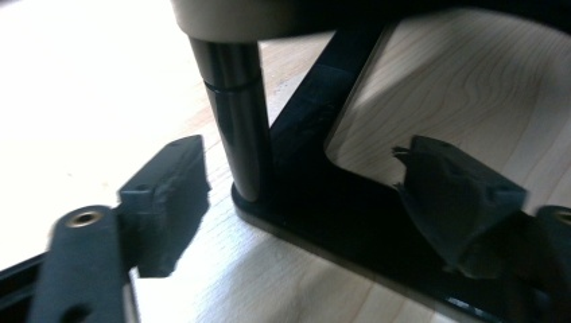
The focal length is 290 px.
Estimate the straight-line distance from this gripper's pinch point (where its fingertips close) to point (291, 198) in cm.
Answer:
2.6

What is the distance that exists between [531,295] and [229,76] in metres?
0.09

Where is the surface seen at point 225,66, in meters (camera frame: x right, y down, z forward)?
(-0.016, -0.026, 0.080)

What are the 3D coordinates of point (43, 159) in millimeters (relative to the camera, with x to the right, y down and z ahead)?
(-128, -1, 154)

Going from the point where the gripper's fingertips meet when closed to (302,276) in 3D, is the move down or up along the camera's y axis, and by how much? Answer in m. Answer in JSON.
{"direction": "down", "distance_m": 0.042}

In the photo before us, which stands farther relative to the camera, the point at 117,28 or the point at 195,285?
the point at 117,28

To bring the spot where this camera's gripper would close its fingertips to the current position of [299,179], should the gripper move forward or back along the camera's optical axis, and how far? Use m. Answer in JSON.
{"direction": "forward", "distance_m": 0.028}

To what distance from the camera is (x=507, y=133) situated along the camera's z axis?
161 mm

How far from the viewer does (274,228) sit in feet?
0.42

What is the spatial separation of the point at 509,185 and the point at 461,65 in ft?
0.51

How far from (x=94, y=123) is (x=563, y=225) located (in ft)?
0.67

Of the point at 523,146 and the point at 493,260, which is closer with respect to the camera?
the point at 493,260

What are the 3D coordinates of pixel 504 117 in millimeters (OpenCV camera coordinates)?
(128, -25, 168)

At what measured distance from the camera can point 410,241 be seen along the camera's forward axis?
10.8 cm

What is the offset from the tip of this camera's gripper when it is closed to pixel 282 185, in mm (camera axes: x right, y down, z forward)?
(-12, 5, 27)

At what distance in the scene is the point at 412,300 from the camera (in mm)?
116

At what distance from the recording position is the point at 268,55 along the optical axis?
0.657 ft

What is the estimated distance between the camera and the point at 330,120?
162mm

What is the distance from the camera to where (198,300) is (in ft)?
0.38

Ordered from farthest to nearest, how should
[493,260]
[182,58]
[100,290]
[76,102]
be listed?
1. [182,58]
2. [76,102]
3. [493,260]
4. [100,290]

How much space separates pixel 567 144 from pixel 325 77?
0.14 meters

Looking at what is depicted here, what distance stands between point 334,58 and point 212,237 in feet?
0.44

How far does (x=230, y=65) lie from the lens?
0.263 ft

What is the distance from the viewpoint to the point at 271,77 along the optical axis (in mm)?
189

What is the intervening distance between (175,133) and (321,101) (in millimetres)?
85

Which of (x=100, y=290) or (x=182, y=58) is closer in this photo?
(x=100, y=290)

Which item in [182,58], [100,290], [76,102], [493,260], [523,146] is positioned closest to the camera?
[100,290]
